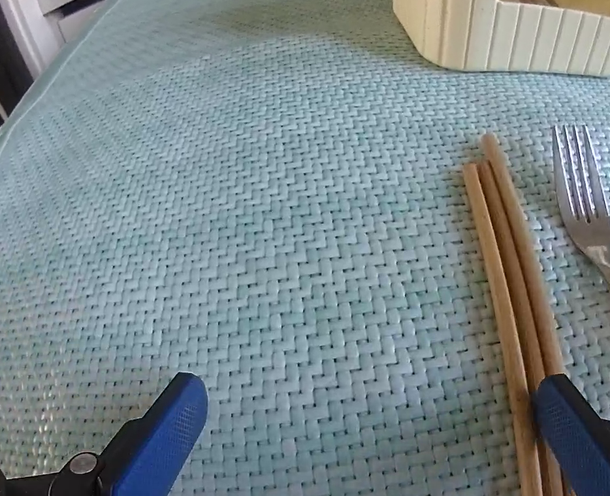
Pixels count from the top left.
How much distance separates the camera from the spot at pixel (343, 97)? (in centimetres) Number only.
21.0
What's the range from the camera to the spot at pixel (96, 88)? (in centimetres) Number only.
27.5
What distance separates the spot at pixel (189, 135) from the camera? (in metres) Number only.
0.209
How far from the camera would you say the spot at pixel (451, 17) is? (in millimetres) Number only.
187
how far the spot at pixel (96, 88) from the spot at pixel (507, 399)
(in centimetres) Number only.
33.5
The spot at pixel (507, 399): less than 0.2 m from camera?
Yep.
